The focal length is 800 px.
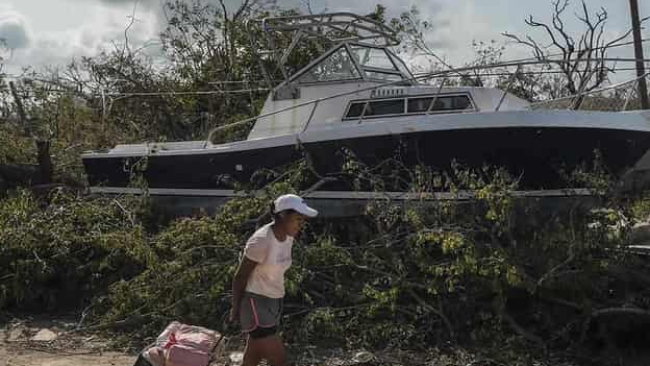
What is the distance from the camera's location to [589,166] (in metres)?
8.45

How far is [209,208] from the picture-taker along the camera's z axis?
34.3 ft

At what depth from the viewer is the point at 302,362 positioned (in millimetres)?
6772

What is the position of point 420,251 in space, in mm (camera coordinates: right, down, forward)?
(867, 626, 7371)

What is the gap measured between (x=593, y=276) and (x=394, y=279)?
1.71 meters

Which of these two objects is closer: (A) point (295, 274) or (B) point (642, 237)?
(A) point (295, 274)

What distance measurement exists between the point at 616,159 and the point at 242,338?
14.3 ft

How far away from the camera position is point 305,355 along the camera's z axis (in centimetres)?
692

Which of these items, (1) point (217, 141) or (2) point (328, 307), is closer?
(2) point (328, 307)

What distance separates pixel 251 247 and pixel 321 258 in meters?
3.00

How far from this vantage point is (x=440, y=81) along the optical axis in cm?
1011

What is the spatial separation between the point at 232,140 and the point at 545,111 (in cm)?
533

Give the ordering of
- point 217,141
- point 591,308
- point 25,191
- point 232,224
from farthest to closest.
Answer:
point 217,141
point 25,191
point 232,224
point 591,308

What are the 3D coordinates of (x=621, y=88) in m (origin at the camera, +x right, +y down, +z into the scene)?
(3.28, -1.05, 9.07)

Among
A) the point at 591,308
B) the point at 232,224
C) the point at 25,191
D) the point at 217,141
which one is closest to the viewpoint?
the point at 591,308

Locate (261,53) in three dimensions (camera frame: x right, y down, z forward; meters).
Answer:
(-1.10, -2.26, 14.02)

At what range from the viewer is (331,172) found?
9214 millimetres

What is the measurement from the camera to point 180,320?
24.5 feet

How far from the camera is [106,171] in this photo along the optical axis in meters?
11.4

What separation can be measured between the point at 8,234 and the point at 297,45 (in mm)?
5771

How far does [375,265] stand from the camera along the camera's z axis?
25.0 feet

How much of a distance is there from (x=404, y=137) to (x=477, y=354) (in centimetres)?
277

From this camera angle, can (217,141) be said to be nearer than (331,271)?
No
